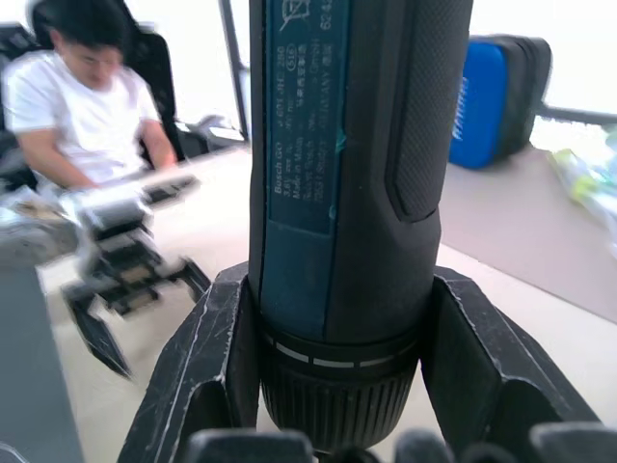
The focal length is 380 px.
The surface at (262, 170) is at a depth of 64 mm.
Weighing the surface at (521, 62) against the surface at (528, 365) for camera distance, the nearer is the surface at (528, 365).
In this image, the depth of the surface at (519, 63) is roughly 515 mm.
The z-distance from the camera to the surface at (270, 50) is 59 mm.
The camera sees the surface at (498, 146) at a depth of 571 mm.
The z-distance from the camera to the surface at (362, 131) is 57 mm.
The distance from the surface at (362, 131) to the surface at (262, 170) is 18 mm.
